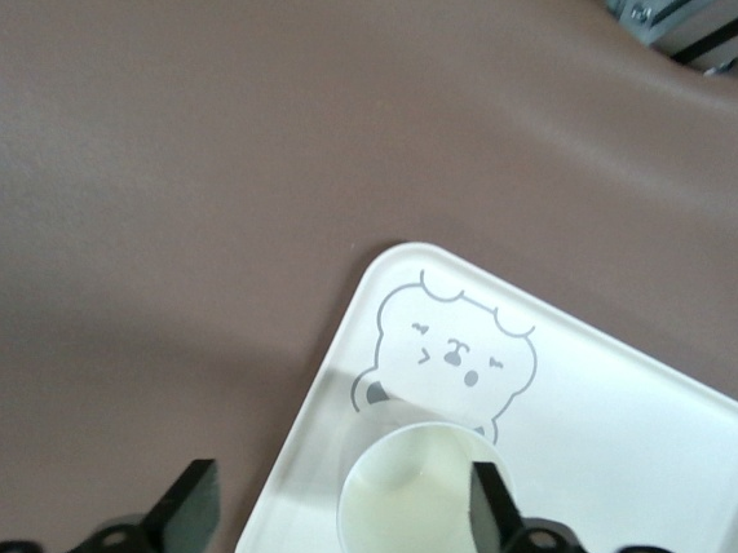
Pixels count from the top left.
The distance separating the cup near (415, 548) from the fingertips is 78 mm.
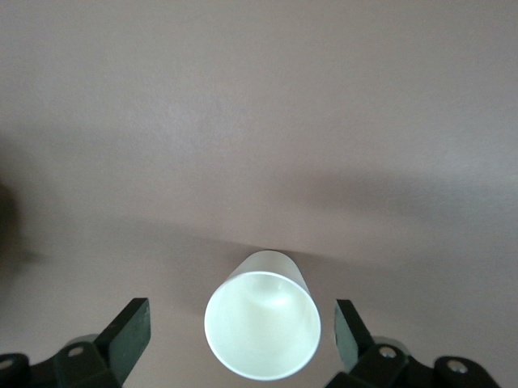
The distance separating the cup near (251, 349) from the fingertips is 78 mm.
